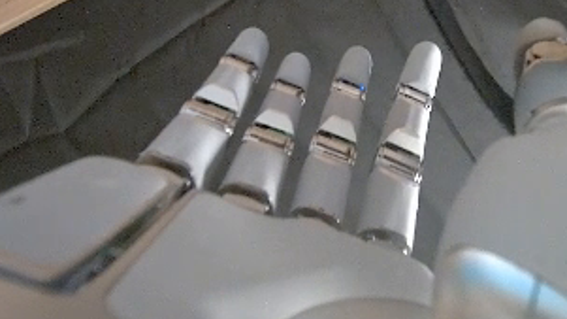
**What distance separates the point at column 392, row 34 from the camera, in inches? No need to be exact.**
approximately 21 in

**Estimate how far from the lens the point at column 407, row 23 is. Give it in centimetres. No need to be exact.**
approximately 54 cm

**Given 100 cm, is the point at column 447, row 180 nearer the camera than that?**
yes

